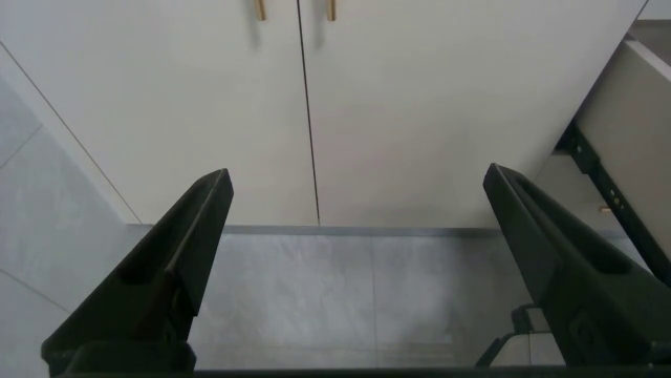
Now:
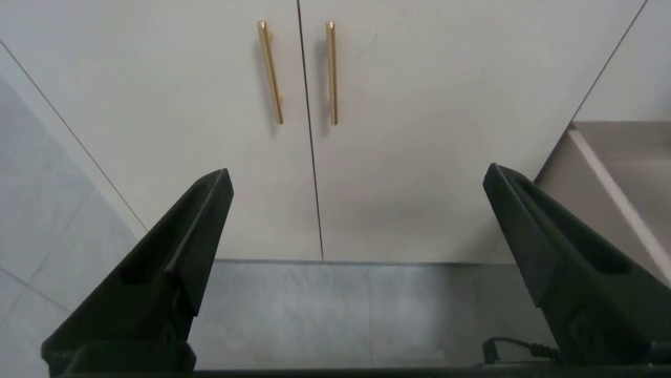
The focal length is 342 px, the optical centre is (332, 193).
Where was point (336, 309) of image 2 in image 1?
[334, 283]
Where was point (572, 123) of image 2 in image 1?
[629, 30]
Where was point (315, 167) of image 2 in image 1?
[308, 94]
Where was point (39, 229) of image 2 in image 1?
out of view
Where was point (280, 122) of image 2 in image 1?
[263, 18]
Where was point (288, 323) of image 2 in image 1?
[279, 299]
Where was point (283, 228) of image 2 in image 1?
[272, 182]
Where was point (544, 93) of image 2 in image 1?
out of view
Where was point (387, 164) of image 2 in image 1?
[396, 89]
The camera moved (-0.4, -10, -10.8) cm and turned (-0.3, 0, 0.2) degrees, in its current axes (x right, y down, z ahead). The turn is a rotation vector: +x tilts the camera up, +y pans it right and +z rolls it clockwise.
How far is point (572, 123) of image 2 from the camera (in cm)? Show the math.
In image 1: (629, 30)
Lens distortion: too large to triangulate
Estimated depth ≈ 53.1 cm
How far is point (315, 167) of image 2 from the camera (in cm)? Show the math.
In image 1: (308, 94)
Lens distortion: small
Corrected for the turn = (308, 94) rotated by (0.3, 0, -0.2) degrees = (308, 92)
Disparity in y = 92 - 167 = -75 px
Pixels from centre = 92 - 193 = -101 px
Depth = (focal length · move down - pixels from centre · move ahead) / disparity = (342 · (-10) - (-101) · (-10.8)) / (-75) = (-3420 - 1090.8) / (-75) = -4510.8 / (-75) = 60.1 cm
